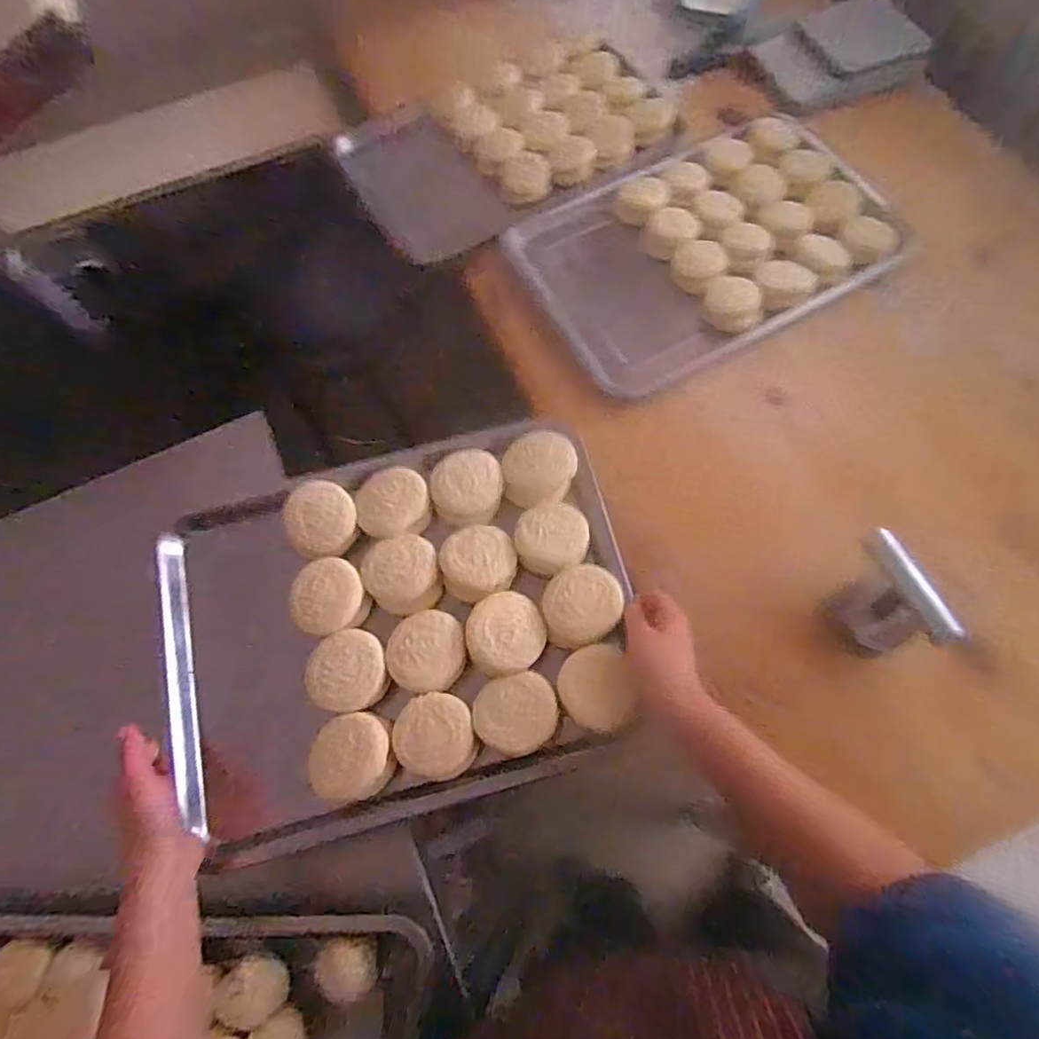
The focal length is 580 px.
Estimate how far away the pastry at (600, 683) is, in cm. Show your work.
Edge pixels: (599, 643), (599, 735)
Physical size ≈ 8.1 cm
Apparent size = 735 - 643 = 92 px
Distance = focal length · physical size / apparent size = 580 · 8.1 / 92 = 51.1 cm
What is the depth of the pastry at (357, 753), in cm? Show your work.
Edge pixels: (351, 713), (351, 804)
Physical size ≈ 7.8 cm
Apparent size = 804 - 713 = 91 px
Distance = focal length · physical size / apparent size = 580 · 7.8 / 91 = 49.7 cm
